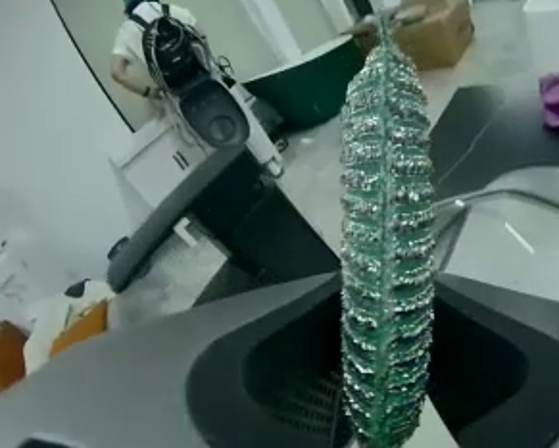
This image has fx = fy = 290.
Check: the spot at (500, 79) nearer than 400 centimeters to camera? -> Yes
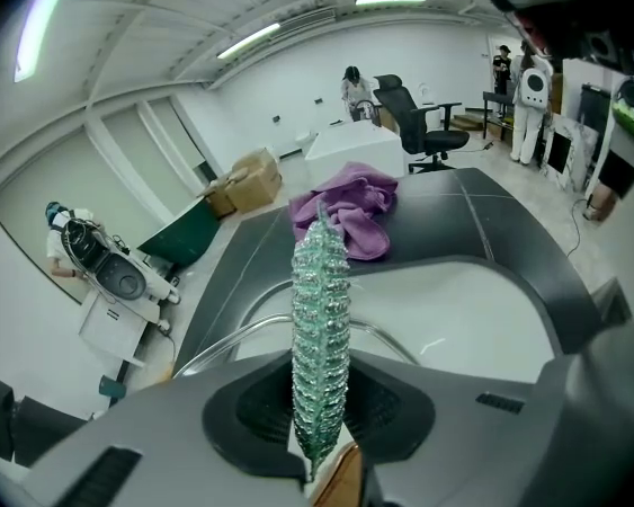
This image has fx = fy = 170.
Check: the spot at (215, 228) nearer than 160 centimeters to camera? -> No
